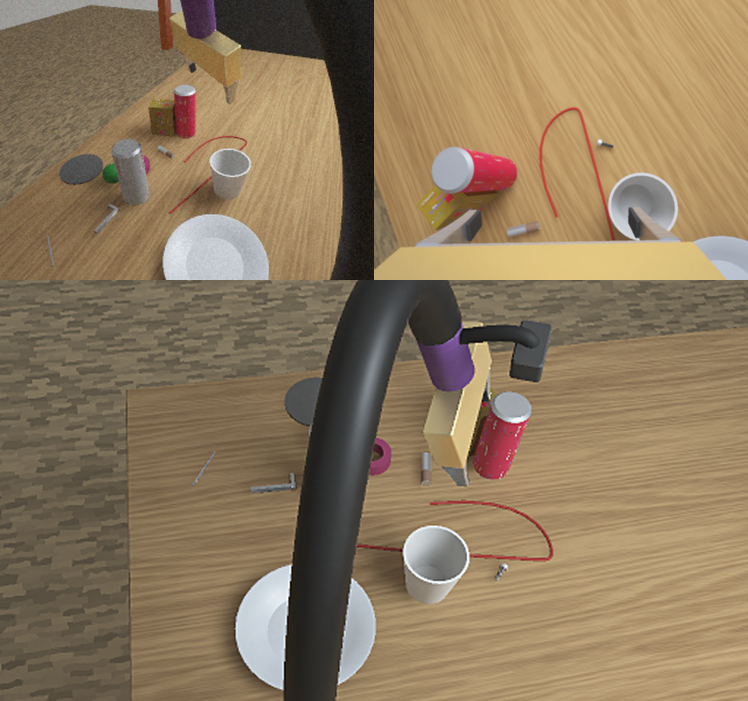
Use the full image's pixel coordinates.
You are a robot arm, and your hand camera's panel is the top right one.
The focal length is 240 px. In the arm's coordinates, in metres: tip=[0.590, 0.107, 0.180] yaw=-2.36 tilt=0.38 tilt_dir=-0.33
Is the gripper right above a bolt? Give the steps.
Bolt: pixel (605, 144)
Spot straight below the gripper: (586, 196)
Error right in the image ≈ 0.032 m
Error up in the image ≈ 0.080 m
Image right, in the arm's axes = (cos(yaw), sin(yaw)) = (cos(-2.36), sin(-2.36)) = (-0.710, -0.704)
Image up, in the arm's axes = (-sin(yaw), cos(yaw)) = (0.704, -0.710)
Move = error right × image right + error up × image up = 0.032 × (-0.710, -0.704) + 0.080 × (0.704, -0.710) = (0.034, -0.079) m
Goal = tip + move = (0.590, 0.107) + (0.034, -0.079) = (0.624, 0.028) m
Length of the move = √(0.034² + (-0.079)²) = 0.086 m
Lined up (within 0.02 m)? 0.086 ≥ 0.02, so no
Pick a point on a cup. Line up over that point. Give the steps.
Cup: pixel (644, 197)
Spot straight below the gripper: (586, 196)
Error right in the image ≈ 0.086 m
Error up in the image ≈ -0.003 m
Image right, in the arm's axes = (cos(yaw), sin(yaw)) = (cos(-2.36), sin(-2.36)) = (-0.710, -0.704)
Image up, in the arm's axes = (-sin(yaw), cos(yaw)) = (0.704, -0.710)
Move = error right × image right + error up × image up = 0.086 × (-0.710, -0.704) + (-0.003) × (0.704, -0.710) = (-0.063, -0.058) m
Goal = tip + move = (0.590, 0.107) + (-0.063, -0.058) = (0.527, 0.049) m
Length of the move = √((-0.063)² + (-0.058)²) = 0.086 m
Lined up before the move (within 0.02 m)? 0.086 ≥ 0.02, so no
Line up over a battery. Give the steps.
Battery: pixel (523, 229)
Spot straight below the gripper: (586, 196)
Error right in the image ≈ -0.098 m
Error up in the image ≈ -0.048 m
Image right, in the arm's axes = (cos(yaw), sin(yaw)) = (cos(-2.36), sin(-2.36)) = (-0.710, -0.704)
Image up, in the arm's axes = (-sin(yaw), cos(yaw)) = (0.704, -0.710)
Move = error right × image right + error up × image up = -0.098 × (-0.710, -0.704) + (-0.048) × (0.704, -0.710) = (0.036, 0.103) m
Goal = tip + move = (0.590, 0.107) + (0.036, 0.103) = (0.626, 0.210) m
Length of the move = √(0.036² + 0.103²) = 0.109 m
Lined up before the move (within 0.02 m)? 0.109 ≥ 0.02, so no
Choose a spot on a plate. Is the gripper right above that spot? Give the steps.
Plate: pixel (743, 267)
Spot straight below the gripper: (586, 196)
Error right in the image ≈ 0.210 m
Error up in the image ≈ -0.096 m
Image right, in the arm's axes = (cos(yaw), sin(yaw)) = (cos(-2.36), sin(-2.36)) = (-0.710, -0.704)
Image up, in the arm's axes = (-sin(yaw), cos(yaw)) = (0.704, -0.710)
Move = error right × image right + error up × image up = 0.210 × (-0.710, -0.704) + (-0.096) × (0.704, -0.710) = (-0.217, -0.080) m
Goal = tip + move = (0.590, 0.107) + (-0.217, -0.080) = (0.373, 0.027) m
Length of the move = √((-0.217)² + (-0.080)²) = 0.231 m
Lined up (within 0.02 m)? 0.231 ≥ 0.02, so no
